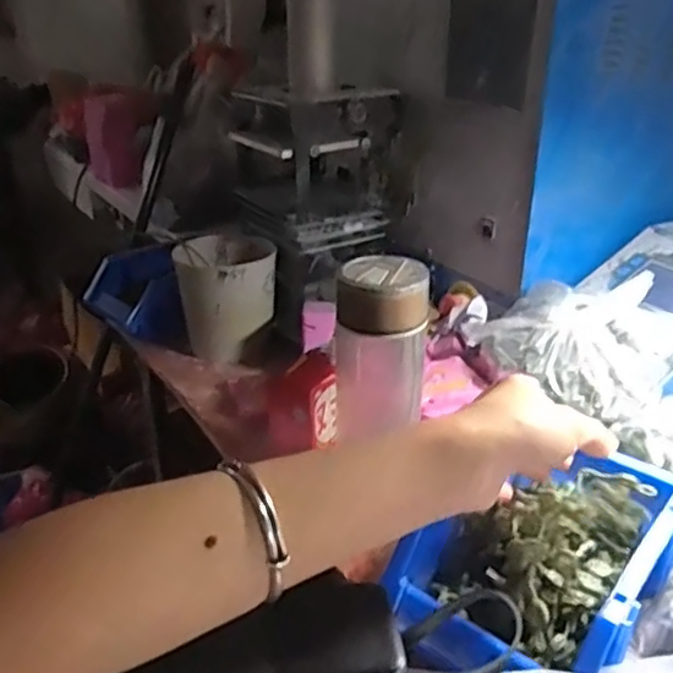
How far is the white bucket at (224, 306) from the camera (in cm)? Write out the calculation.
Edges: (224, 234), (224, 363)
Physical size ≈ 15.1 cm
Apparent size = 363 − 234 = 129 px
Focal length ≈ 690 px
Distance from the camera = focal length × physical size ÷ apparent size = 690 × 15.1 ÷ 129 = 80.8 cm
